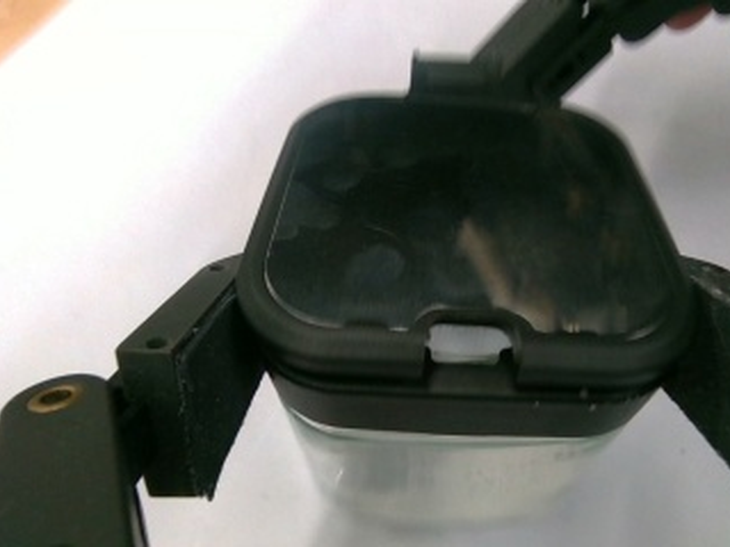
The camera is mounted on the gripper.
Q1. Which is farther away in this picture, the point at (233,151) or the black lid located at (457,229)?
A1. the point at (233,151)

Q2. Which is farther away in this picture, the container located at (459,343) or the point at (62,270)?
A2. the point at (62,270)

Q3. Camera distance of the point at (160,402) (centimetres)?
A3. 7.3 centimetres

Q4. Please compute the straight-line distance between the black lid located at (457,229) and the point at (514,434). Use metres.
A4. 0.037 metres

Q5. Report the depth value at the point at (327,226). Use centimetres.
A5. 8.7 centimetres

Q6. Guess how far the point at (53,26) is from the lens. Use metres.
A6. 0.280 metres

